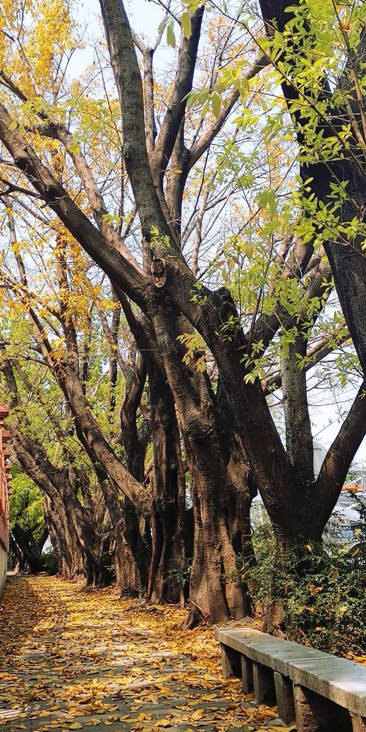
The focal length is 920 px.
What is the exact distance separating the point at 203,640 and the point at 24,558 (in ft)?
131

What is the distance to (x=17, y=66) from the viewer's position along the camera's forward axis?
51.3ft

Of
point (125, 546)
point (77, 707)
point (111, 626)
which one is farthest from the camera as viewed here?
point (125, 546)

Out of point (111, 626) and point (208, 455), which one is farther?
point (111, 626)

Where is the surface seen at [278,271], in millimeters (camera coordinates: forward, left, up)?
(7934, -817, 818)

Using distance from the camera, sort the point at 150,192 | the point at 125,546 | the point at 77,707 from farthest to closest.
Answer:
the point at 125,546 > the point at 150,192 > the point at 77,707

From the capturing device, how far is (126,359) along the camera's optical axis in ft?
74.0

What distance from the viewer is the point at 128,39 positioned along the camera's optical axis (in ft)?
30.4

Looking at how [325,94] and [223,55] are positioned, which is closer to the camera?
[325,94]

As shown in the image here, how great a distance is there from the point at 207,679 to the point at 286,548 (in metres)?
1.37

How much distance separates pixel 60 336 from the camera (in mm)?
19158

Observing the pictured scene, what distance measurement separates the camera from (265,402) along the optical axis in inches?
334

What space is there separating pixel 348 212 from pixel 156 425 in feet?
28.2

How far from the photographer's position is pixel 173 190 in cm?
1309

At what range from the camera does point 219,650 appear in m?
9.25

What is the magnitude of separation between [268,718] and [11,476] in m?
39.3

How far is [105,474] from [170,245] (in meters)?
12.1

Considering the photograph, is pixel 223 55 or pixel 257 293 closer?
pixel 257 293

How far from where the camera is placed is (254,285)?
25.8 ft

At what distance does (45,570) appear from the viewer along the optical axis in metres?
50.0

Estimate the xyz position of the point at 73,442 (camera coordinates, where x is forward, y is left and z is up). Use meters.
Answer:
(23.97, 2.85, -1.97)

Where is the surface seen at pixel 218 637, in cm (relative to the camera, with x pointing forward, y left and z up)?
(823, -31, -237)

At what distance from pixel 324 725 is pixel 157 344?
20.9ft
